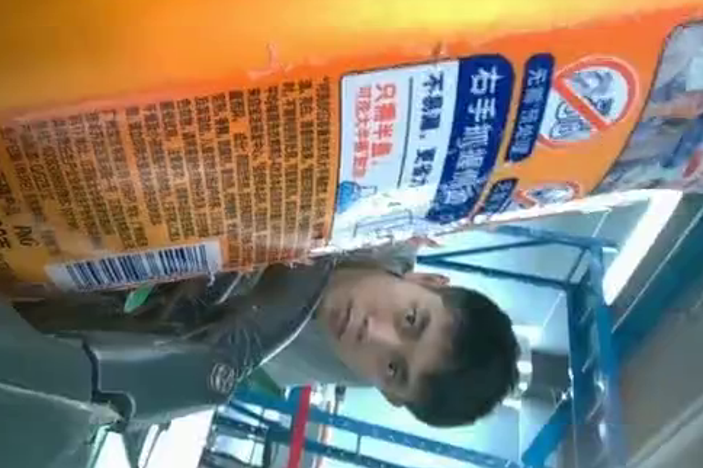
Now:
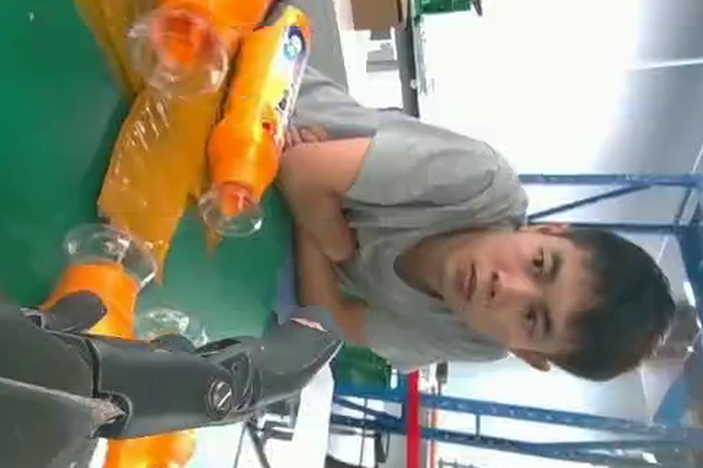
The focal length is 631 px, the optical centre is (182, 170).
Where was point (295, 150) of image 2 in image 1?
hidden
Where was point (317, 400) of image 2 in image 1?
hidden
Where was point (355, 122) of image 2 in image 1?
hidden
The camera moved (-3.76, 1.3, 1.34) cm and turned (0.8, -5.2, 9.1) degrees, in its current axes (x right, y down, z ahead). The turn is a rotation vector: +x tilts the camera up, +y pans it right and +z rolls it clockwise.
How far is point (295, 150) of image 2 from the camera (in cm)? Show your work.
In image 1: hidden, so can't triangulate
Depth ≈ 87.6 cm
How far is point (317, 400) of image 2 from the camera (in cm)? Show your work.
In image 1: hidden, so can't triangulate
Depth ≈ 109.2 cm
